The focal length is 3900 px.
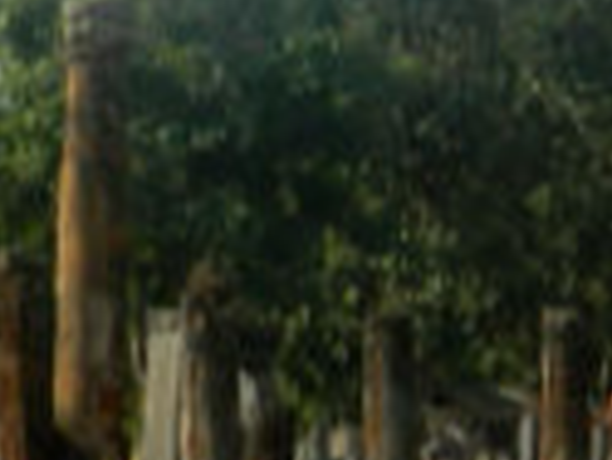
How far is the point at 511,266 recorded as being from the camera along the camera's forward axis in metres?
45.3

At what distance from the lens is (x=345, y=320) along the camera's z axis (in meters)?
44.1

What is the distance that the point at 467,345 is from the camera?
150 ft

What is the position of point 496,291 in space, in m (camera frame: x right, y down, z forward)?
(2.23, 0.71, 45.39)

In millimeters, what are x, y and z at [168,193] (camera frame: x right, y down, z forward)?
(-1477, -400, 42662)

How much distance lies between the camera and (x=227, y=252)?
42703mm

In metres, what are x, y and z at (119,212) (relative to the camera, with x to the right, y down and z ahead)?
(-1.29, -0.12, 27.45)

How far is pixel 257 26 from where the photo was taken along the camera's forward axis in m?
42.8

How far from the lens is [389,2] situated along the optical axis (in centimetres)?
4467

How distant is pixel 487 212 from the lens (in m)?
45.2

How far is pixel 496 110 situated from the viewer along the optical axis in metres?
44.8

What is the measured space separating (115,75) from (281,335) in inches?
637

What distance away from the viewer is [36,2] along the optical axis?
43316 mm
